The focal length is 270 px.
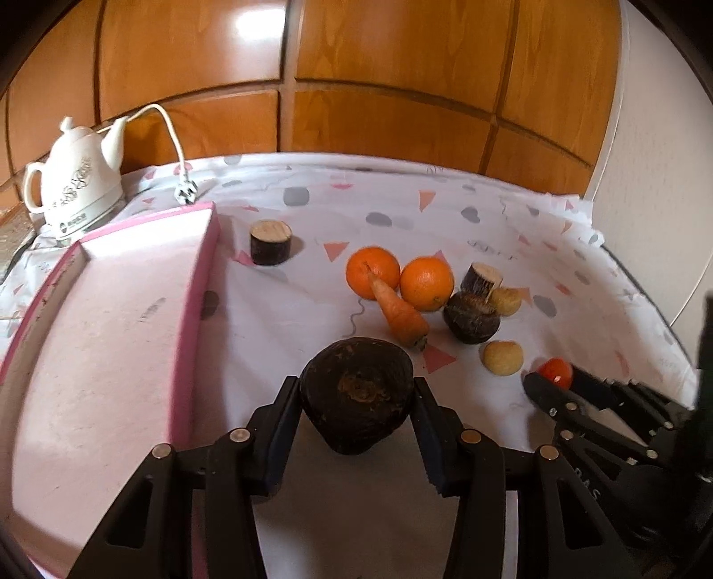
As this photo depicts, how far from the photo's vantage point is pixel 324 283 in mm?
209

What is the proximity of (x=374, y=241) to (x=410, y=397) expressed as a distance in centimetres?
19.5

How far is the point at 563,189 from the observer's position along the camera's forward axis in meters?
0.49

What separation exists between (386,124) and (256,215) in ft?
0.96

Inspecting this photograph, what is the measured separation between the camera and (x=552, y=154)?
42.7cm

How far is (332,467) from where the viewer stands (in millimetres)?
112

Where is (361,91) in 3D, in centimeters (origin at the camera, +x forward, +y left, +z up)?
(34.4, -1.4, 35.8)

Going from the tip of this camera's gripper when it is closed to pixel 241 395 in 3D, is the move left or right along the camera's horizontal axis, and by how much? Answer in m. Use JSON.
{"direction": "left", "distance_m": 0.059}

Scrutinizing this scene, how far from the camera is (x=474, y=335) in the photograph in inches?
6.83

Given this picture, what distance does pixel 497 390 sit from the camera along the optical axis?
0.15 m

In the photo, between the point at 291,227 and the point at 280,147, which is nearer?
the point at 291,227

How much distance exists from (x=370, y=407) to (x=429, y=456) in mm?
29

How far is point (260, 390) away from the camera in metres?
0.14

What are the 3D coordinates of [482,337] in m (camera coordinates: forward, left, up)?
(0.174, -0.089, -0.019)

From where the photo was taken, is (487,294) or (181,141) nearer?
(487,294)

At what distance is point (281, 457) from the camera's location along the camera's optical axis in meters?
0.08

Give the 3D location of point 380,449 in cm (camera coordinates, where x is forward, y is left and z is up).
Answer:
(12.1, -1.3, -6.8)

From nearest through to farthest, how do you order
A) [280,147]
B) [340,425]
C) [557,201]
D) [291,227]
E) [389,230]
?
[340,425]
[291,227]
[389,230]
[280,147]
[557,201]

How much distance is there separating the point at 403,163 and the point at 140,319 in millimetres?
447

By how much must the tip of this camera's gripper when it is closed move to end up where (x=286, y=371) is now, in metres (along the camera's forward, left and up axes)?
(0.017, 0.037, 0.000)

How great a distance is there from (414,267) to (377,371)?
0.348 ft

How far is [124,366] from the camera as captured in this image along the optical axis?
4.92 inches

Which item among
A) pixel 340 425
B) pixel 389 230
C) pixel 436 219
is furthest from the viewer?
pixel 436 219

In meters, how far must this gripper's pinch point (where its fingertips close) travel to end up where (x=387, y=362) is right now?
0.03

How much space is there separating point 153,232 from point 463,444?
0.30 metres

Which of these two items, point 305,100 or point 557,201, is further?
point 557,201

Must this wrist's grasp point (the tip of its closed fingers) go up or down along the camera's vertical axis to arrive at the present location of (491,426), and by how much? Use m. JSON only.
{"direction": "down", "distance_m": 0.033}
